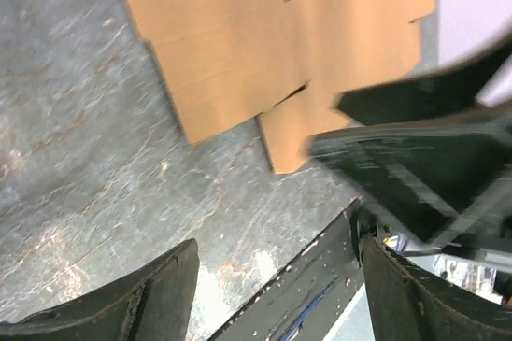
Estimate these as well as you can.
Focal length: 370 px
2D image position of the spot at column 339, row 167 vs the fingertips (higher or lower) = higher
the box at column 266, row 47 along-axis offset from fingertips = 6.5 inches
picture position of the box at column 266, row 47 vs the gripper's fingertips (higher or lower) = higher
